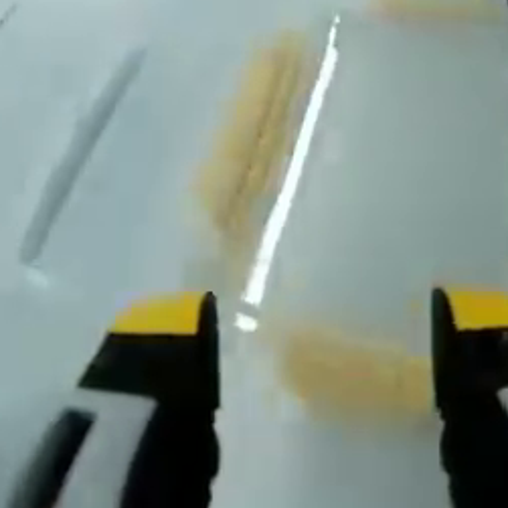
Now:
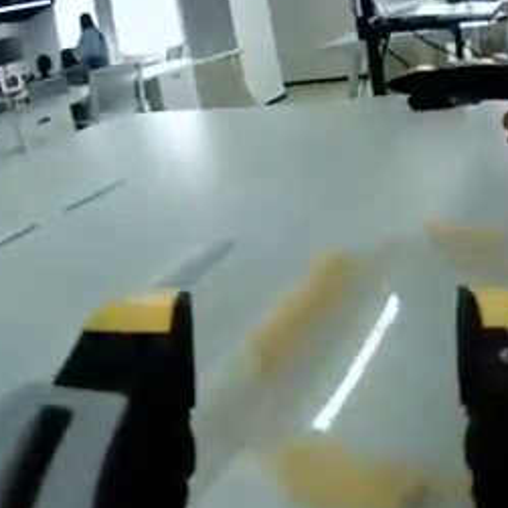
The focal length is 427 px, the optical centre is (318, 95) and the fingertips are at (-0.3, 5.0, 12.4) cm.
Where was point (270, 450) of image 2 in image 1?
[252, 333]
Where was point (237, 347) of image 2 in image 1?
[185, 197]
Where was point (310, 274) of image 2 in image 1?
[251, 67]
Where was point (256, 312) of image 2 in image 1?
[194, 137]
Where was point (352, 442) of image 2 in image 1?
[331, 316]
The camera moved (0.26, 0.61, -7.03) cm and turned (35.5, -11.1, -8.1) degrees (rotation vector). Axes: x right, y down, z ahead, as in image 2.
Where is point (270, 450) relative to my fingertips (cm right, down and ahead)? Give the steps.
In image 1: (252, 333)
Lens distortion: too large to triangulate
Depth by eye ≈ 15.0 cm
Right of the camera ≈ -2.3 cm
Down from the camera ≈ 16.9 cm
From the fingertips = (right, down, depth) - fingertips = (-2.3, 16.9, 15.0) - (-0.3, 5.0, 12.4) = (-2.0, 11.9, 2.6) cm
Between the fingers? no
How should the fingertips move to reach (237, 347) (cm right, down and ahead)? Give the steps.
In image 1: (185, 197)
Lens distortion: too large to triangulate
Depth by eye ≈ 23.3 cm
Right of the camera ≈ -5.1 cm
Down from the camera ≈ 15.9 cm
From the fingertips = (right, down, depth) - fingertips = (-5.1, 15.9, 23.3) - (-0.3, 5.0, 12.4) = (-4.8, 10.9, 10.9) cm
Between the fingers? no
